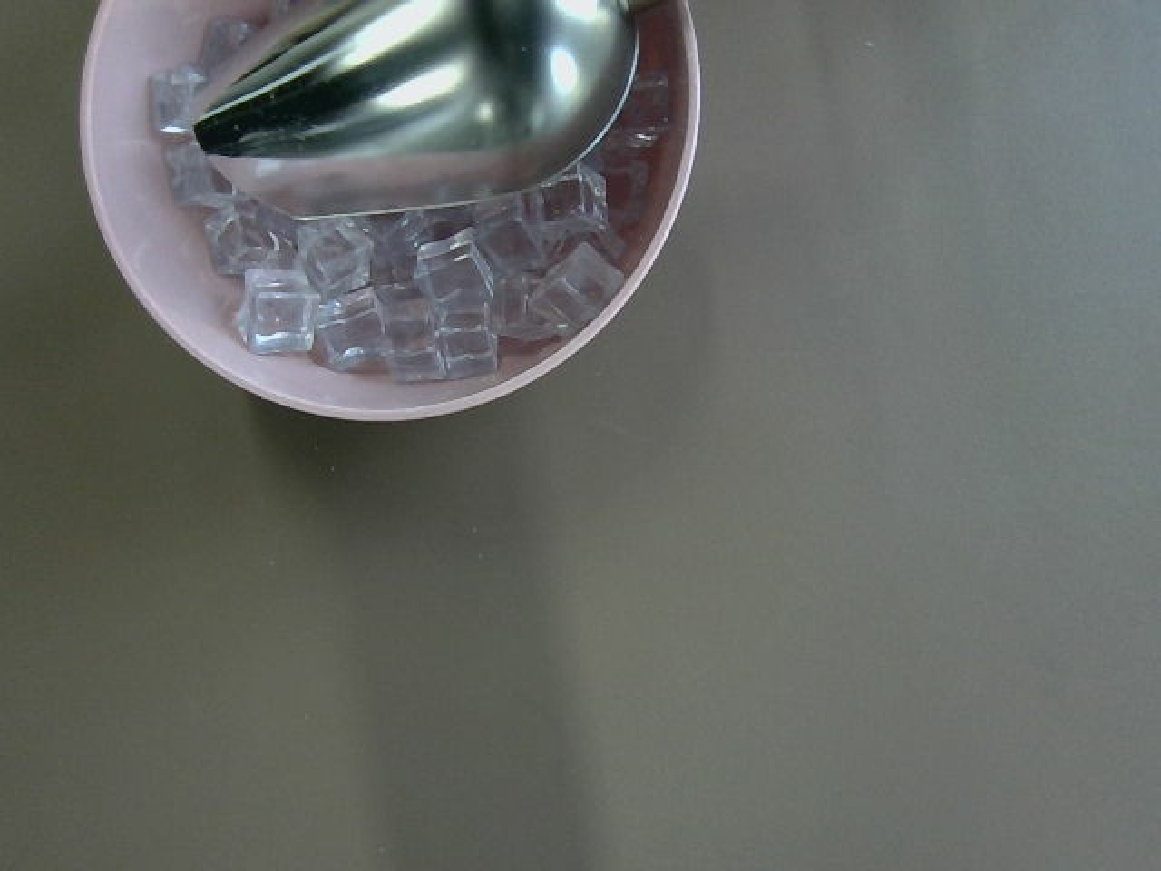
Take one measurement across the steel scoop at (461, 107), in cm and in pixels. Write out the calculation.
Real size ≈ 14.6 cm
Edge pixels: (198, 107), (619, 107)
Apparent size = 619 - 198 = 421 px
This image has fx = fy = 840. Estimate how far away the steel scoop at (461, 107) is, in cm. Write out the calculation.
Depth = focal length * real size / apparent size = 840 * 14.6 / 421 = 29.1 cm
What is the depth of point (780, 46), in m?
0.356
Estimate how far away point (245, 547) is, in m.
0.370
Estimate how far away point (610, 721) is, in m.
0.359
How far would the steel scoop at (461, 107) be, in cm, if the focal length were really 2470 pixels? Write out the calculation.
Depth = focal length * real size / apparent size = 2470 * 14.6 / 421 = 85.7 cm
